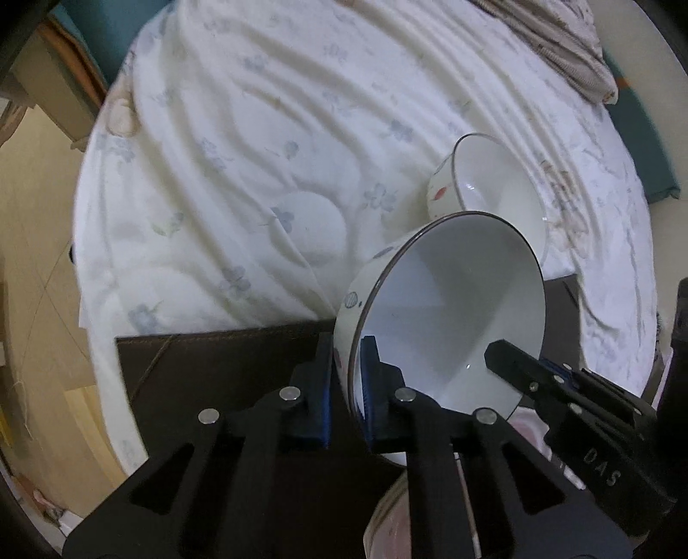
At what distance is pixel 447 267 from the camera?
134 millimetres

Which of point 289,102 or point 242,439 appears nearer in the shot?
point 242,439

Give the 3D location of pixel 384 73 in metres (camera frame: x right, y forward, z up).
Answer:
(0.038, 0.201, 0.198)

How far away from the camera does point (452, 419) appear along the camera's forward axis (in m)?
0.07

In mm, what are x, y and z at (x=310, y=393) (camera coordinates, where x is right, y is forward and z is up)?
(-11, 78, -37)

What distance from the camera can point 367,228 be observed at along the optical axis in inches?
7.14

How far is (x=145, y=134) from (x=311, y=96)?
13.6cm

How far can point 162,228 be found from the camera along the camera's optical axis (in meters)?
0.14

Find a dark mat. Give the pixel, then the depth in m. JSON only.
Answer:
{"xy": [215, 365], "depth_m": 0.143}

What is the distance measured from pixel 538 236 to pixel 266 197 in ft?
0.69

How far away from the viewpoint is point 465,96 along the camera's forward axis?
22.3 centimetres

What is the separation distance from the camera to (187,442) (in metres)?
0.05

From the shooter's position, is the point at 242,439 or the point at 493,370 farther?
the point at 493,370

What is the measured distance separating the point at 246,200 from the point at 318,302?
0.267ft

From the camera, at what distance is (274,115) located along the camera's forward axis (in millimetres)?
170

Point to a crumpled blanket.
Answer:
(560, 43)

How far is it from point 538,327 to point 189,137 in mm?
259

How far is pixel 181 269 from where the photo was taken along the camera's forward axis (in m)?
0.14

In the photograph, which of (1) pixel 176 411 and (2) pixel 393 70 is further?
(2) pixel 393 70
